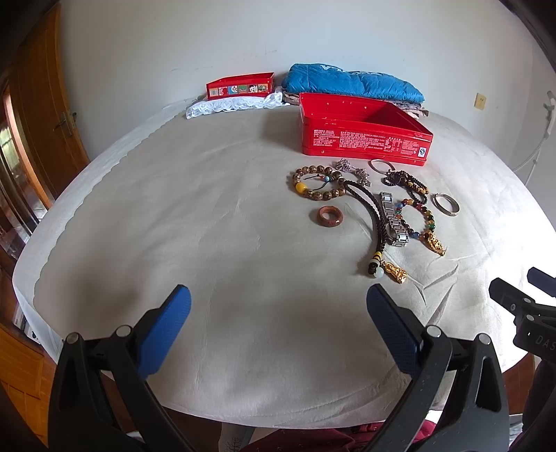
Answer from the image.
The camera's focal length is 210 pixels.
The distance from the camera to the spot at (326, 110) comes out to 48.5 cm.
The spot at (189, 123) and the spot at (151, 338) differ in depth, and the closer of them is the spot at (151, 338).
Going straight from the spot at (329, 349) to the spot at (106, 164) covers 62.0 cm.
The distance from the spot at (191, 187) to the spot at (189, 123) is 36.3 cm.
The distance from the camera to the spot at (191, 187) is 29.8 cm.
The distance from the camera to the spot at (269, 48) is 66.0 cm.
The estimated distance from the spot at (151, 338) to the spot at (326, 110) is 57.5 cm.
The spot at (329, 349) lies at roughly 14.6 cm from the camera.
